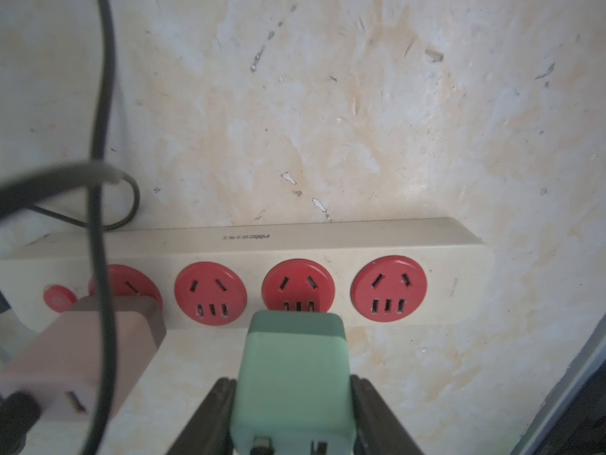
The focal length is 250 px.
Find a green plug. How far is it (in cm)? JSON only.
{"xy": [292, 414], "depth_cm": 7.6}
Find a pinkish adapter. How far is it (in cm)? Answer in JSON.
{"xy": [55, 368], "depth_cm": 9.3}
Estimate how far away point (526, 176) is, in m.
0.129
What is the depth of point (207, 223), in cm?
14.3
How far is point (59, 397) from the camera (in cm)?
9.3
